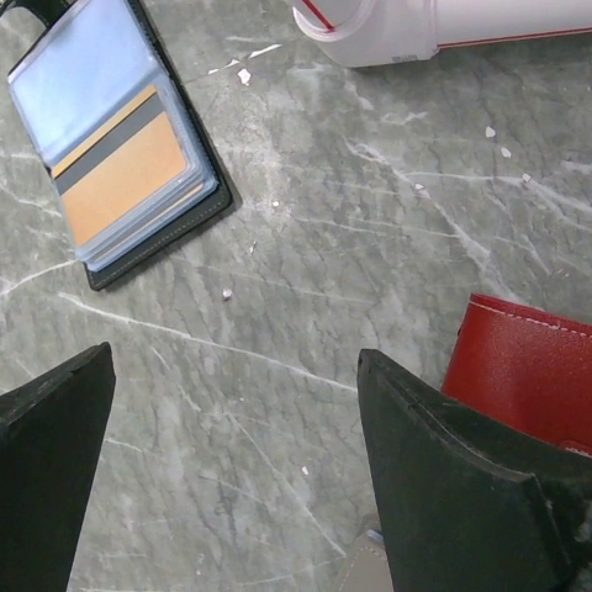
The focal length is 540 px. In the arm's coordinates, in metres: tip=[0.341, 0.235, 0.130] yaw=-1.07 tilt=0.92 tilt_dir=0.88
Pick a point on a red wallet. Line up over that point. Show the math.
Red wallet: at (571, 382)
Spot straight below the gripper: (351, 322)
Error right in the picture ~ 0.089 m
Error up in the picture ~ -0.016 m
Picture right, in the arm's axes = (cos(yaw), sin(yaw)) = (cos(-1.07), sin(-1.07)) = (0.480, -0.877)
Picture up, in the arm's axes = (-sin(yaw), cos(yaw)) = (0.877, 0.480)
Move = error right * picture right + error up * picture up = 0.089 * (0.480, -0.877) + (-0.016) * (0.877, 0.480) = (0.029, -0.086) m
Goal = tip + move = (0.341, 0.235) + (0.029, -0.086) = (0.370, 0.149) m
Distance to move = sqrt(0.029**2 + (-0.086)**2) = 0.091 m
Lined up before moving (within 0.02 m)? 0.091 >= 0.02, so no
